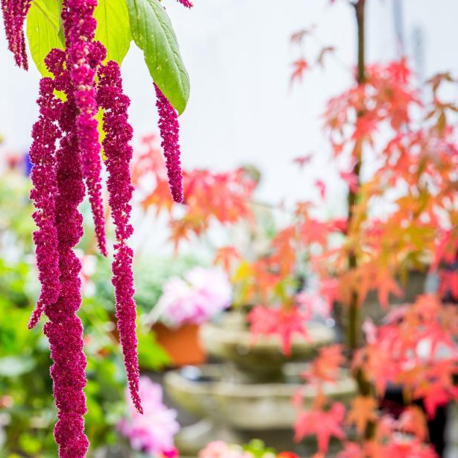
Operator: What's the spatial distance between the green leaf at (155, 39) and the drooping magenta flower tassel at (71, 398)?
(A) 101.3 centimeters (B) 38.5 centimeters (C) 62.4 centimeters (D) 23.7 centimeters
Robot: (D) 23.7 centimeters
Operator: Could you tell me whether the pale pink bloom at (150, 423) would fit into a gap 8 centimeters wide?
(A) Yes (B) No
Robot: (B) No
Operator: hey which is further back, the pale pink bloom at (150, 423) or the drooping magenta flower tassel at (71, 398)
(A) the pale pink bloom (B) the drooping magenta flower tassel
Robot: (A) the pale pink bloom
